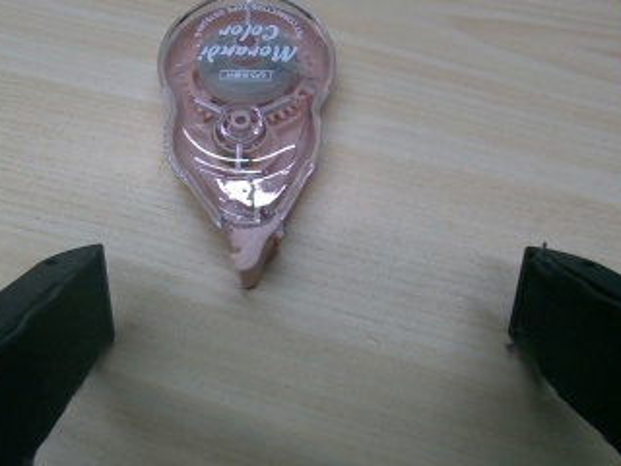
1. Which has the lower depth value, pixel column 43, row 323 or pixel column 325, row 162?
pixel column 43, row 323
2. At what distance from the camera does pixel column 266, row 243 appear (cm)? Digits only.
9.6
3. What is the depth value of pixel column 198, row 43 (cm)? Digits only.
11.7
